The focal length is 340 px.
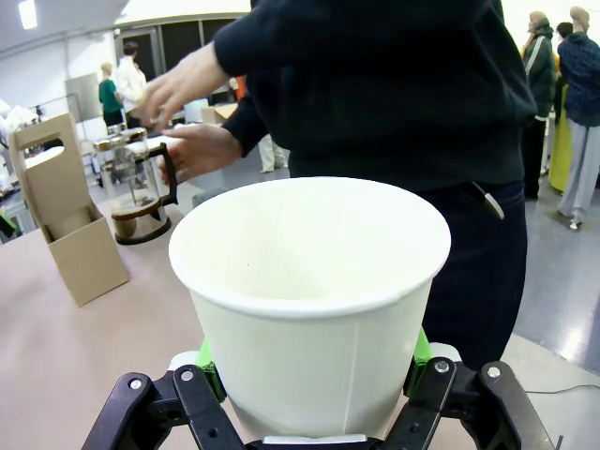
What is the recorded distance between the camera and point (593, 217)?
211.9cm

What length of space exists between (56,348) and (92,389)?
93 millimetres

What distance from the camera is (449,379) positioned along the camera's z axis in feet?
0.284

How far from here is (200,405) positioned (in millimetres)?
82

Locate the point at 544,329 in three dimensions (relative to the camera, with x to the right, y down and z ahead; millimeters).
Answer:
(1138, 445, 1260)

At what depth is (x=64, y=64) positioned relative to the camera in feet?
13.693

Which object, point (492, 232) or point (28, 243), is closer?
point (492, 232)

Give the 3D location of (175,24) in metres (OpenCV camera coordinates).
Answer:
(-2.225, -3.753, 5.051)

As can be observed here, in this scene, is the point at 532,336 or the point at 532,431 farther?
the point at 532,336

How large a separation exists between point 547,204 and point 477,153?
290.2 cm

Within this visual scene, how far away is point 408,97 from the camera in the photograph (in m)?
0.282

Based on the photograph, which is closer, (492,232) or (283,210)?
(283,210)

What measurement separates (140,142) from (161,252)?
0.561 ft

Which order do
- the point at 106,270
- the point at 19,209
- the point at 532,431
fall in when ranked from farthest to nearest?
1. the point at 19,209
2. the point at 106,270
3. the point at 532,431

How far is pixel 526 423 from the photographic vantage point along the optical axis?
64 millimetres

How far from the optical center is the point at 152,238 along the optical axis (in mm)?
505

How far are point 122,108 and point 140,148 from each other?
407.7 cm

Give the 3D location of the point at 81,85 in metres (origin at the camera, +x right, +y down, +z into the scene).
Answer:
(-3.671, -2.489, 4.524)

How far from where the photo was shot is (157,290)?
1.234 ft

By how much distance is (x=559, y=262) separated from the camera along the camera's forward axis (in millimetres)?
1686

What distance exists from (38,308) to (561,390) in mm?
1521

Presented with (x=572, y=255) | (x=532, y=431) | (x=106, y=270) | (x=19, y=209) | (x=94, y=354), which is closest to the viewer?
(x=532, y=431)

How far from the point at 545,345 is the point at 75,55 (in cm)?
669.3
